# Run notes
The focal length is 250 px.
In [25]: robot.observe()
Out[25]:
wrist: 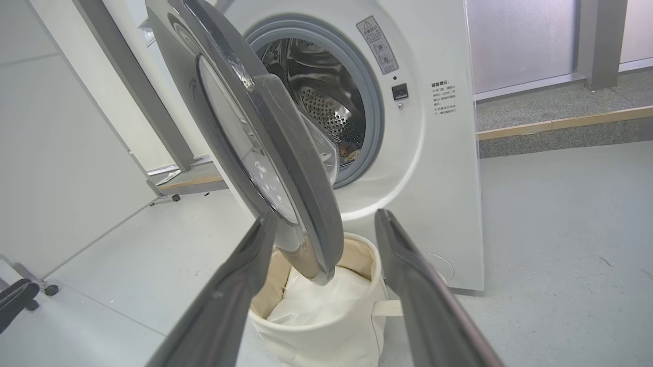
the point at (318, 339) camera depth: 0.41 m
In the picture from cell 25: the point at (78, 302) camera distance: 1.16 m
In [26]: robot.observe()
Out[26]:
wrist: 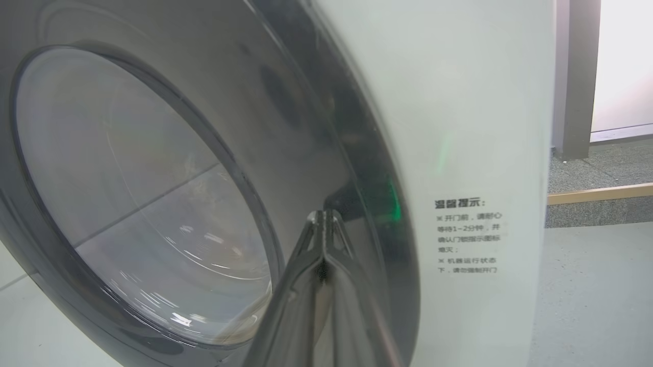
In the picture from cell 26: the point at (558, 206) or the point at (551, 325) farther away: The point at (558, 206)
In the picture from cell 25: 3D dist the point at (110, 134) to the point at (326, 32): 2.20 m
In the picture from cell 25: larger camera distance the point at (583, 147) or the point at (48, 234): The point at (48, 234)
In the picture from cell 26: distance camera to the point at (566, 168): 0.80 m
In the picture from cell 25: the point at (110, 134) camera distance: 1.86 m
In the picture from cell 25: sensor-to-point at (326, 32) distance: 0.38 m
